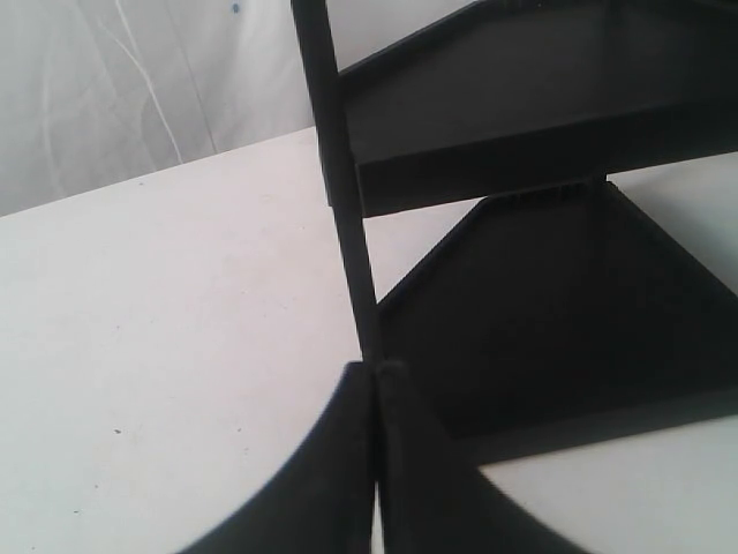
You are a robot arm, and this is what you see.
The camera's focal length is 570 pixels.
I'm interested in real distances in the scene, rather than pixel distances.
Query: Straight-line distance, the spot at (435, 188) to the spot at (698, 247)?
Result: 11.4 inches.
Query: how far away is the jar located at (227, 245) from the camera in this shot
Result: Jar not found.
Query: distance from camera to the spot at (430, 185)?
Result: 7.9 inches.
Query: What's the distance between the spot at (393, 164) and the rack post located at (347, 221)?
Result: 1.0 inches.
